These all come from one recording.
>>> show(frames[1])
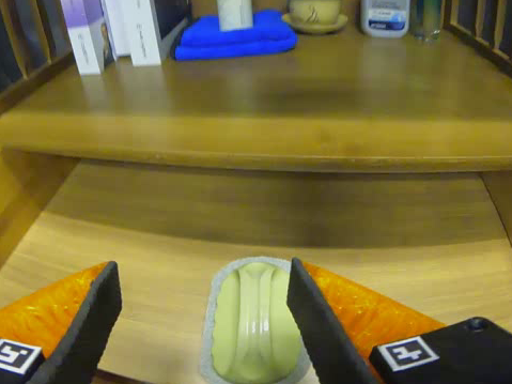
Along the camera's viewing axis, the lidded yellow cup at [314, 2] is 35 centimeters out.
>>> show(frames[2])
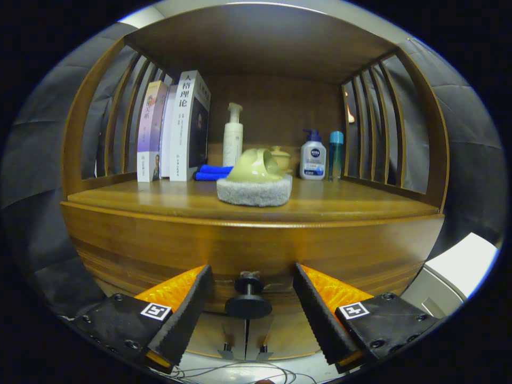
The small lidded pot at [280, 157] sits 37 centimeters from the camera.
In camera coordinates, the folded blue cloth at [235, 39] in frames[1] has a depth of 33 centimeters.
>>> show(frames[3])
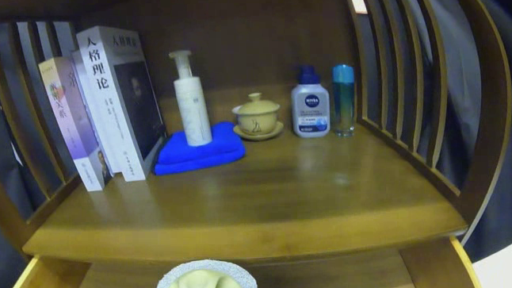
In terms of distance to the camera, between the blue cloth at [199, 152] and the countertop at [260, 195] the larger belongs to the blue cloth.
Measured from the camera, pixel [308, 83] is 40 centimeters away.
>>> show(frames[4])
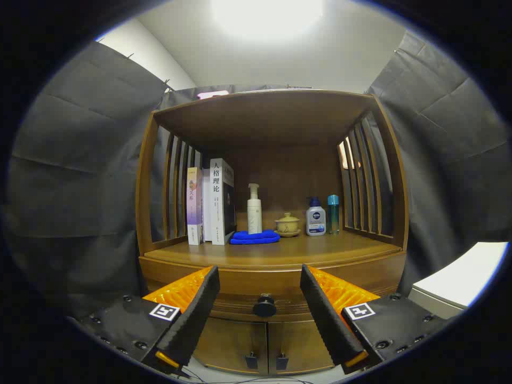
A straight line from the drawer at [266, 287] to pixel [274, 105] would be 41 centimeters long.
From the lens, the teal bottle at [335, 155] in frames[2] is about 39 centimeters away.
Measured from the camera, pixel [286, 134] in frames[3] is 47 centimeters away.
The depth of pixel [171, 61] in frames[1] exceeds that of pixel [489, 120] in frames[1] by 11 centimeters.
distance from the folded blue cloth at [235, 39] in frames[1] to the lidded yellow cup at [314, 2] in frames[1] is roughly 12 centimeters
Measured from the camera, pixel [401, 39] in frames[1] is 38 centimeters away.
